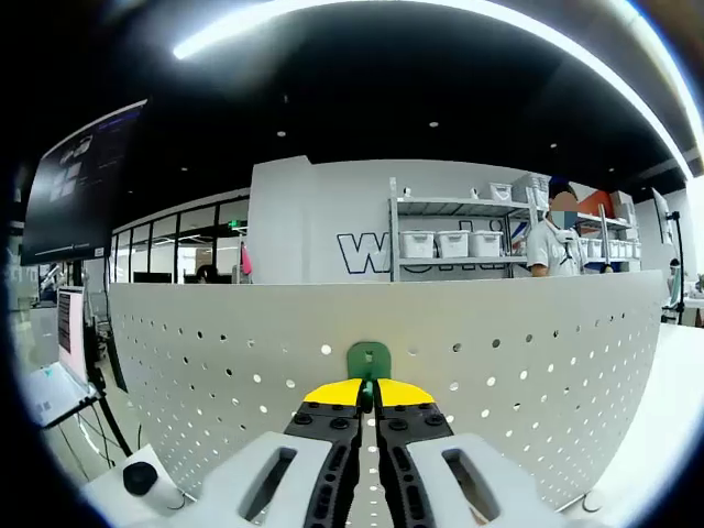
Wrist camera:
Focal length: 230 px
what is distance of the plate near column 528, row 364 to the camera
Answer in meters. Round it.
0.12 meters
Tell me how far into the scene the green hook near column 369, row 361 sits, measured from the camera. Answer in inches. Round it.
5 inches
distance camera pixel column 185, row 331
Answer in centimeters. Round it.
14 centimeters
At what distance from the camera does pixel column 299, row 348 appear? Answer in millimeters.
130 millimeters
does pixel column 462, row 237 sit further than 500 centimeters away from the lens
Nope
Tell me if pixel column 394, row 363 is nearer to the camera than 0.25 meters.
Yep
